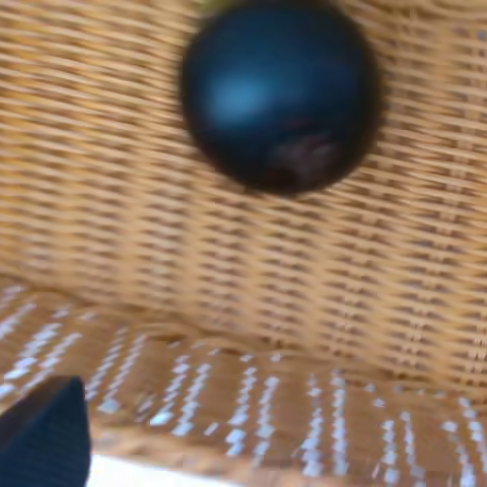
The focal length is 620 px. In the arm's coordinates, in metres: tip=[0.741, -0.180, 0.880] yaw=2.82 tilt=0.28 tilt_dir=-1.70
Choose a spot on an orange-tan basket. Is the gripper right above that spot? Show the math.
Orange-tan basket: at (193, 349)
Spot straight below the gripper: (294, 281)
Error right in the image ≈ -0.039 m
Error up in the image ≈ -0.028 m
Image right, in the arm's axes = (cos(yaw), sin(yaw)) = (cos(2.82), sin(2.82)) = (-0.949, 0.316)
Image up, in the arm's axes = (-sin(yaw), cos(yaw)) = (-0.316, -0.949)
Move = error right × image right + error up × image up = -0.039 × (-0.949, 0.316) + (-0.028) × (-0.316, -0.949) = (0.046, 0.014) m
New position = tip + move = (0.741, -0.180) + (0.046, 0.014) = (0.787, -0.166) m
Length of the move = √(0.046² + 0.014²) = 0.048 m
Lined up (within 0.02 m)? 0.048 ≥ 0.02, so no
